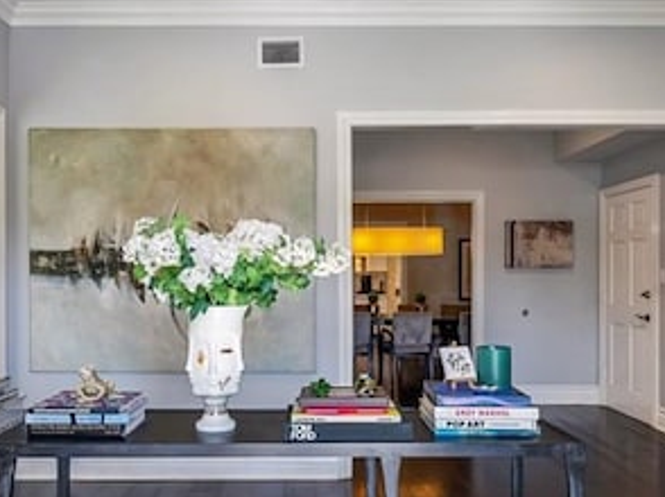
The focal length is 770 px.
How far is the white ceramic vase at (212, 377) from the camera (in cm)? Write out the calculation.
Edges: (218, 306), (211, 433)
Real span ≈ 36.6 cm
Apparent span = √((218 − 211)² + (433 − 306)²) = 127 px
Distance from the camera = focal length × real span ÷ apparent span = 770 × 36.6 ÷ 127 = 221.9 cm
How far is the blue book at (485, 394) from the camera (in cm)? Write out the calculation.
Edges: (422, 393), (530, 397)
Real span ≈ 30.2 cm
Apparent span = √((530 − 422)² + (397 − 393)²) = 108 px
Distance from the camera = focal length × real span ÷ apparent span = 770 × 30.2 ÷ 108 = 215.3 cm
